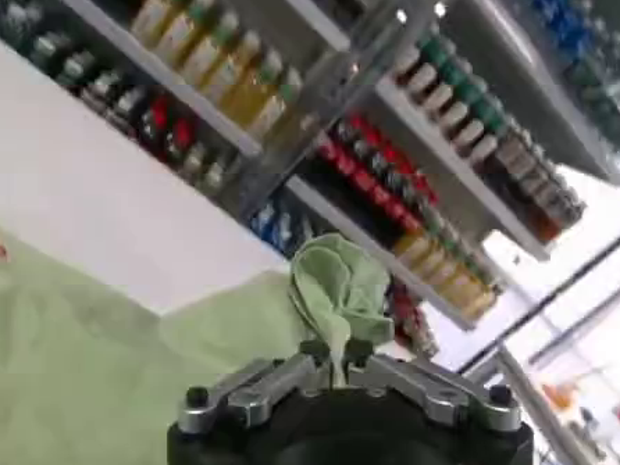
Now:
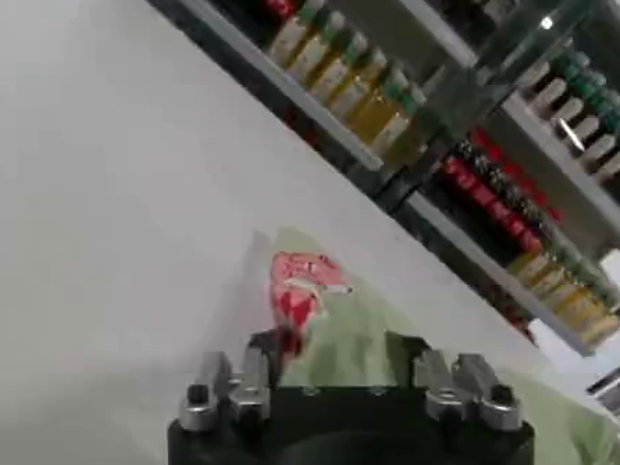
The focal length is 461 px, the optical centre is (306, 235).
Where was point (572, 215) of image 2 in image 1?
[452, 198]
